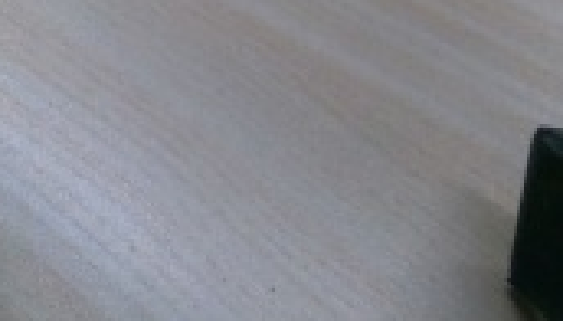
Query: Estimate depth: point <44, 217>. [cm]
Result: 12.7
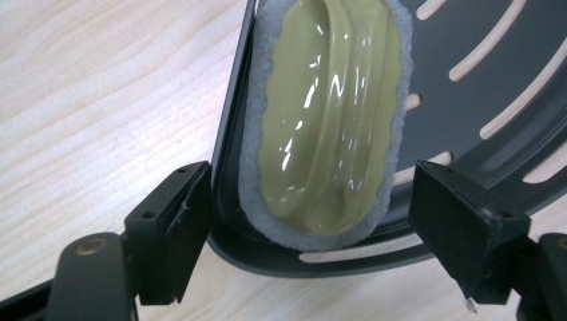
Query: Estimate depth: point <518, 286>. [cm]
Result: 6.7
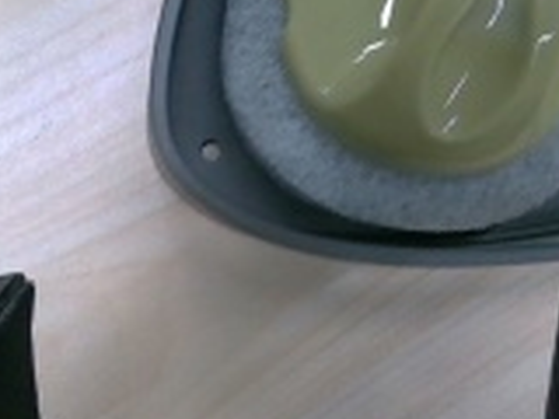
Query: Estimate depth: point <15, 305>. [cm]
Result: 8.9
